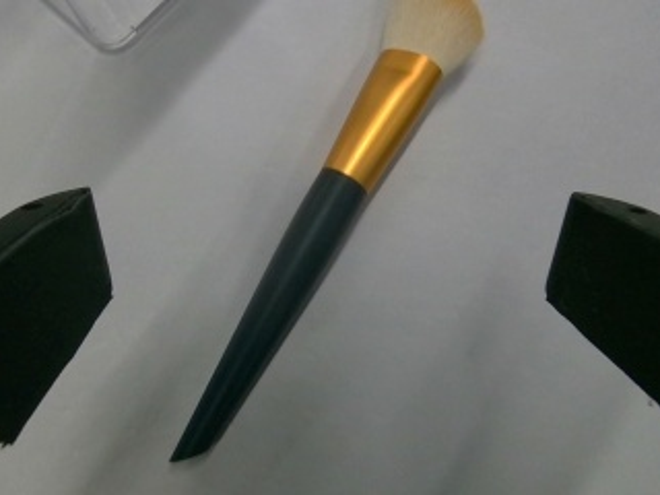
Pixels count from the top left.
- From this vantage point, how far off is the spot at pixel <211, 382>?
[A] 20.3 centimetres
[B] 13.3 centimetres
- [B] 13.3 centimetres
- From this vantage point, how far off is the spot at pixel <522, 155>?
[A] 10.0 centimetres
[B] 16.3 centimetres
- [B] 16.3 centimetres
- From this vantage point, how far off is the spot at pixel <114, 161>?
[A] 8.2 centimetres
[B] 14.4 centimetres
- [B] 14.4 centimetres
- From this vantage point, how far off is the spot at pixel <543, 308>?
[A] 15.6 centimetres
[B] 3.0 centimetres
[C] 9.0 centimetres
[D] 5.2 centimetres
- [A] 15.6 centimetres
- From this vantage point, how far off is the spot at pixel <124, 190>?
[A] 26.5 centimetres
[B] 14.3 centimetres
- [B] 14.3 centimetres
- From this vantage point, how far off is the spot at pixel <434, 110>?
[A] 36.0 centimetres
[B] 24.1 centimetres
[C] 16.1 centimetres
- [C] 16.1 centimetres
